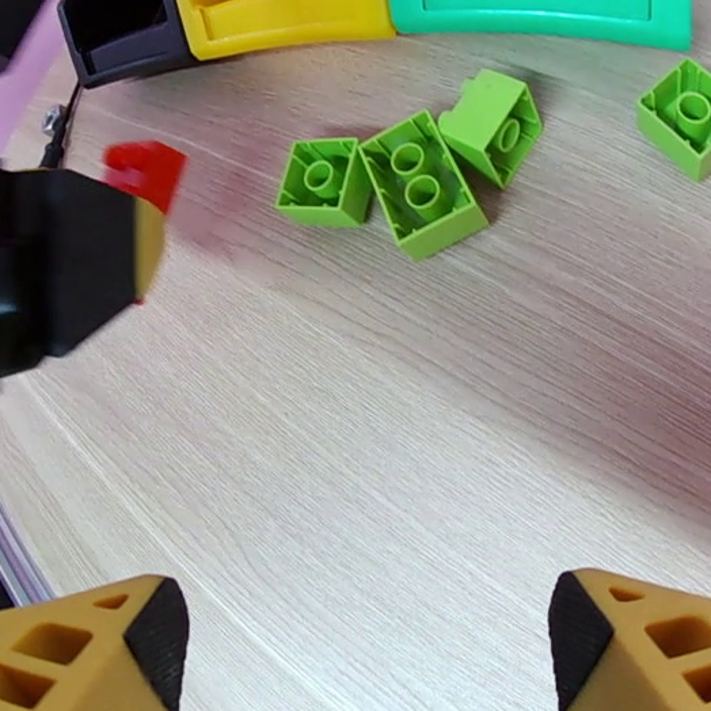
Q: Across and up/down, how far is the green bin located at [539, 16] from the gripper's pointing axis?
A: right: 6.4 centimeters; up: 10.3 centimeters
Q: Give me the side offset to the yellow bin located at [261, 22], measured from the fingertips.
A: left: 4.9 centimeters
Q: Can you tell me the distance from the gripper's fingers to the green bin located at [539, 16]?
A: approx. 19.7 centimeters
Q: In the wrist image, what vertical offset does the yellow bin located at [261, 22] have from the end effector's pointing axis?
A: up: 10.2 centimeters
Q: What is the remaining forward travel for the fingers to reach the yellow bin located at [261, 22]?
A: approx. 22.3 centimeters
